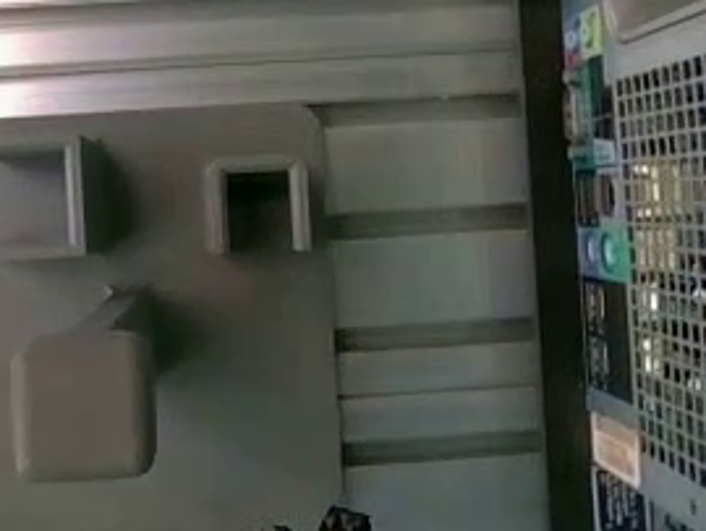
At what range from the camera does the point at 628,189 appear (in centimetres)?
31.5

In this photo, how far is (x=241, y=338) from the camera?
14.16 inches

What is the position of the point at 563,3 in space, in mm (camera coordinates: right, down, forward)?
(71, -88, 352)

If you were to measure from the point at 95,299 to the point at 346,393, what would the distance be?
94 millimetres

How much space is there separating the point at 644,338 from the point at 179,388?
5.97 inches

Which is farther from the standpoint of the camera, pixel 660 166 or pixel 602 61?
pixel 602 61

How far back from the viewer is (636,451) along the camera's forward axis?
326 mm

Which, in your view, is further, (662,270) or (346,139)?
(346,139)

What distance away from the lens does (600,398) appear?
354mm

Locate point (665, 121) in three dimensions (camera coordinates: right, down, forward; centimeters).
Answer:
(8.3, -3.9, 28.6)

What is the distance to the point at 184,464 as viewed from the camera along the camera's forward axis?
1.179 feet

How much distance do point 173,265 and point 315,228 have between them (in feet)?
0.17

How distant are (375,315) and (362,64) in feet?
0.29

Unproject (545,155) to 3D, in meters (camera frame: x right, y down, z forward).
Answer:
(0.064, -0.038, 0.356)

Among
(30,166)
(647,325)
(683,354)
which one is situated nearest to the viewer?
(683,354)

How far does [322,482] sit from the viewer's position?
367 millimetres

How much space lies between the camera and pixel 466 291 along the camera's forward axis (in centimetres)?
37.4

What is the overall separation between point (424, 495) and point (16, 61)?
0.686ft

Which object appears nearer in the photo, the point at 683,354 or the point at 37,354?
the point at 37,354

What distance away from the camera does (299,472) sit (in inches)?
14.37

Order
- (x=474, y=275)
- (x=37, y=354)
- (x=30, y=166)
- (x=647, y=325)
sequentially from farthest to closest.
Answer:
(x=474, y=275), (x=30, y=166), (x=647, y=325), (x=37, y=354)

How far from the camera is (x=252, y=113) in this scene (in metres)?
0.36

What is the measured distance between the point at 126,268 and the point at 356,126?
9.4 cm
